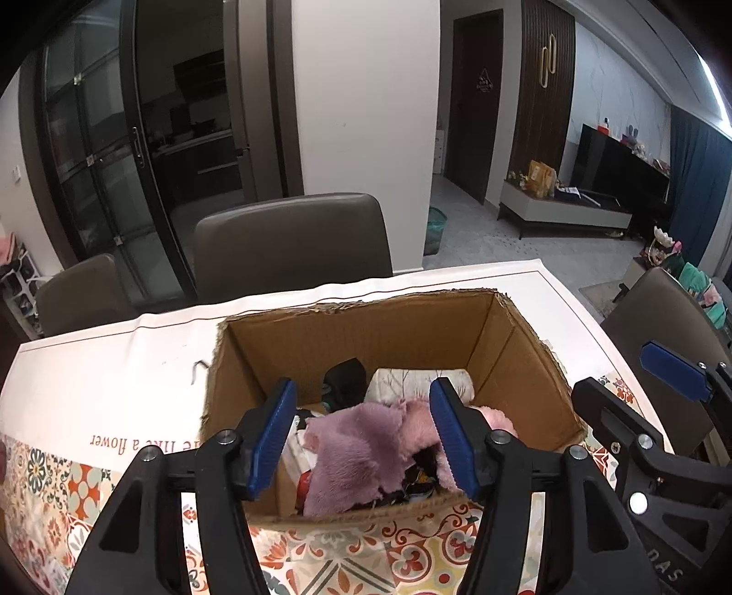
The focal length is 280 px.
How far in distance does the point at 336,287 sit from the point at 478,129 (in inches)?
109.52

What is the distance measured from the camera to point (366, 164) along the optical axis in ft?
3.598

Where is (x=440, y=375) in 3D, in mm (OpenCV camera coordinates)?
(65, 54, 226)

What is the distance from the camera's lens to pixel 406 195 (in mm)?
1234

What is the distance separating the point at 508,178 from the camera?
6.547 ft

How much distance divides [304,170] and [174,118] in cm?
285.5

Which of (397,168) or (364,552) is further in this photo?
(397,168)

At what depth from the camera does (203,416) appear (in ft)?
0.458

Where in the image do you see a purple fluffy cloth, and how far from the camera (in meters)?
(347, 452), 0.157 meters

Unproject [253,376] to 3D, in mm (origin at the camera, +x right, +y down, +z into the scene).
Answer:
(-101, 60, 241)

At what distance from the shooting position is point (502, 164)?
202.4 cm

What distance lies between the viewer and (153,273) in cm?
131.6

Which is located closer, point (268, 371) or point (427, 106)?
point (268, 371)

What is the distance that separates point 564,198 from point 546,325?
2.266 meters

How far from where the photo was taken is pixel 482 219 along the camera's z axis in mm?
2252

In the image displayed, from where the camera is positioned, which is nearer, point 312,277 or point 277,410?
point 277,410

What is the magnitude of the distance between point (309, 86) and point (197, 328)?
3.217 ft

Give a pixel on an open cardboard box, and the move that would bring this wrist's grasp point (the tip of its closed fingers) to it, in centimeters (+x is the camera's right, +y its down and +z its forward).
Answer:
[398,330], offset (3.0, -1.9, 10.4)

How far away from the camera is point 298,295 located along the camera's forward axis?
0.443 meters
